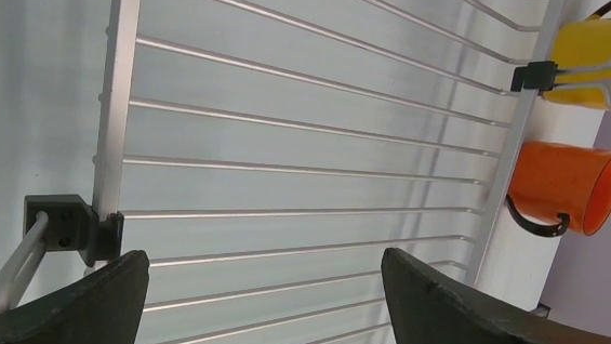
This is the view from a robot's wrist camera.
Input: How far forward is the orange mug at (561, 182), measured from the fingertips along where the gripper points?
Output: The orange mug at (561, 182): 202 millimeters.
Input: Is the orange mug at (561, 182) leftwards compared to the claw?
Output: nope
